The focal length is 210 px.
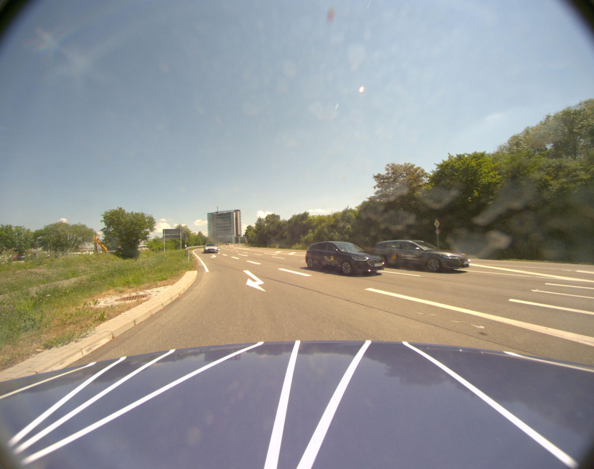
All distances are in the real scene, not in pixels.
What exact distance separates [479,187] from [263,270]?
19849 mm

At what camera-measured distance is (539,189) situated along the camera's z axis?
15697 mm

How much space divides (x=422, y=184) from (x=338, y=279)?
67.8ft

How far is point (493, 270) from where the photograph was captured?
10491 mm

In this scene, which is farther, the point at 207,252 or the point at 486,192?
the point at 207,252

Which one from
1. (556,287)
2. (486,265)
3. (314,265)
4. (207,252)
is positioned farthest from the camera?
(207,252)

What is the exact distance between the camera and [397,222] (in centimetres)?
2759

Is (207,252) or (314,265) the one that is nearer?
(314,265)

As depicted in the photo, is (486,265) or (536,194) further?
(536,194)

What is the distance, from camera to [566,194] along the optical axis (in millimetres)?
13925

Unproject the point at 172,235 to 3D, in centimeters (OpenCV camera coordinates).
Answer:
(-1687, -16, 2794)

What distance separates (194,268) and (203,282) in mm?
4731

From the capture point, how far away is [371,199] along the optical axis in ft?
83.0

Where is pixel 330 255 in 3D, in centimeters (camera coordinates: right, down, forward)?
(153, 91, 992)

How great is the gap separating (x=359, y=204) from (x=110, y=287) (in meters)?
28.1

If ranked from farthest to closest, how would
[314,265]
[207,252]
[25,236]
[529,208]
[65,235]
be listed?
[25,236] > [65,235] > [207,252] > [529,208] > [314,265]

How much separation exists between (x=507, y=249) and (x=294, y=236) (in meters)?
38.1

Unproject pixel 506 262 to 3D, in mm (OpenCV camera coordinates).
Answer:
(14104, 1759, 14151)

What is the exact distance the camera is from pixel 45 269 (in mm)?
15099

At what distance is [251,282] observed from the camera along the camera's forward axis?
27.7 ft

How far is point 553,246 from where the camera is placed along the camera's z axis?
14.5 metres

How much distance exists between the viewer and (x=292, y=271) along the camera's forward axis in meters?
11.3

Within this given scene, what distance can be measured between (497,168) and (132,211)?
4432cm
